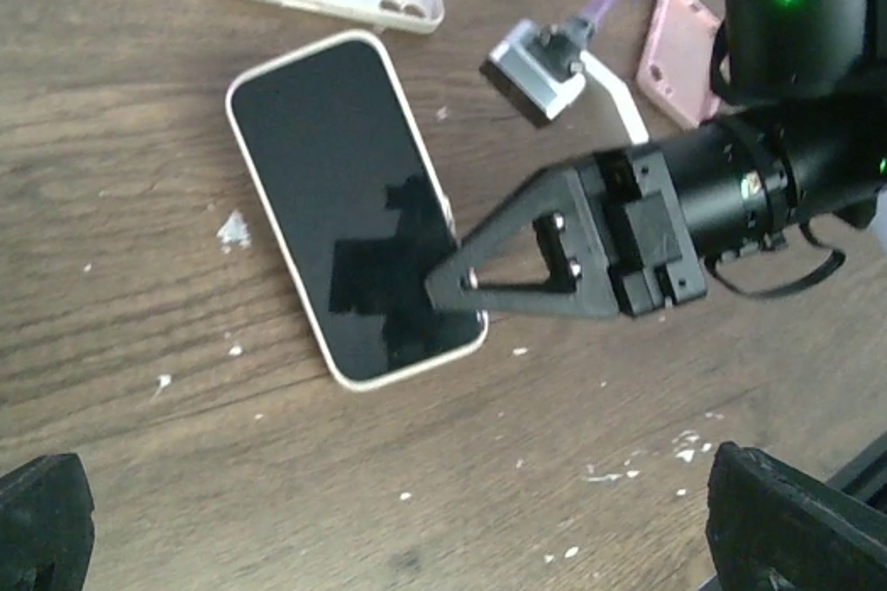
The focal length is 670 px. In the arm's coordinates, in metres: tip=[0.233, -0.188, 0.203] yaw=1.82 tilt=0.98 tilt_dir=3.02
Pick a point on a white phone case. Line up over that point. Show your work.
White phone case: at (363, 36)
Where the gripper would land: (159, 542)
Error right in the image ≈ 0.051 m
Error up in the image ≈ 0.215 m
Image right, in the arm's axes = (cos(yaw), sin(yaw)) = (cos(1.82), sin(1.82)) = (-0.247, 0.969)
Image up, in the arm's axes = (-sin(yaw), cos(yaw)) = (-0.969, -0.247)
Move = error right × image right + error up × image up = 0.051 × (-0.247, 0.969) + 0.215 × (-0.969, -0.247) = (-0.221, -0.004) m
Target = tip + move = (0.233, -0.188) + (-0.221, -0.004) = (0.012, -0.192) m
Distance to move = √((-0.221)² + (-0.004)²) = 0.221 m
Lined up before moving (within 0.02 m)? 0.221 ≥ 0.02, so no
